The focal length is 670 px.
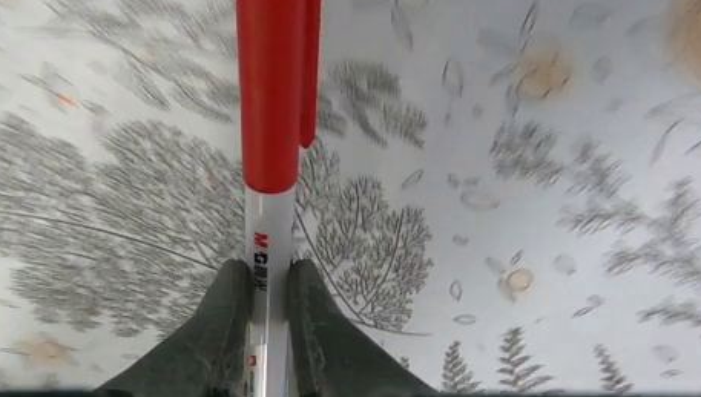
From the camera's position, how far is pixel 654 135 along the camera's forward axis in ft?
0.635

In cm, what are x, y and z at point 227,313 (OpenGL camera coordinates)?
(-2.0, -1.9, -10.6)

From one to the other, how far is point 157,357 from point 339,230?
117mm

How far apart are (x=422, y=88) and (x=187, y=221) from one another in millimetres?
79

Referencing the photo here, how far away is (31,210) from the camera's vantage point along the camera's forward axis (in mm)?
193

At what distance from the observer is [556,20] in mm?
176

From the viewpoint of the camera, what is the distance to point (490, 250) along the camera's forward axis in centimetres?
20.9

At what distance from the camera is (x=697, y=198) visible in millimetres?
204

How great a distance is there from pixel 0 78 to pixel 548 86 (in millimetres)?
149

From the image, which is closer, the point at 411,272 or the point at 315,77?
the point at 315,77

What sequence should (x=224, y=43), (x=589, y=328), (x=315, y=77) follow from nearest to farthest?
(x=315, y=77)
(x=224, y=43)
(x=589, y=328)

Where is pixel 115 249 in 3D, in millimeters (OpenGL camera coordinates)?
(-74, -16, -201)

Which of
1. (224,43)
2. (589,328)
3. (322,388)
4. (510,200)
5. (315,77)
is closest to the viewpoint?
(322,388)

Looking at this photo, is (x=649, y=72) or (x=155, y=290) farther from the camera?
(x=155, y=290)

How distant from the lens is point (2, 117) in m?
0.178

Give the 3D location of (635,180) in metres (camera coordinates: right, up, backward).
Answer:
(0.081, 0.005, -0.200)

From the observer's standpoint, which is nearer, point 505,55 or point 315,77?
point 315,77

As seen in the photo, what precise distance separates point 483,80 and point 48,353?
6.63 inches

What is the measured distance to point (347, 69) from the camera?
17.8cm

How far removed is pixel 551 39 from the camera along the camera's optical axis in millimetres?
178

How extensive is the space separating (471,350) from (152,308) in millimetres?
107

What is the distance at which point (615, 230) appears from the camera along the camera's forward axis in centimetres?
20.8

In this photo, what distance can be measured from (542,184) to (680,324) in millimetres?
73
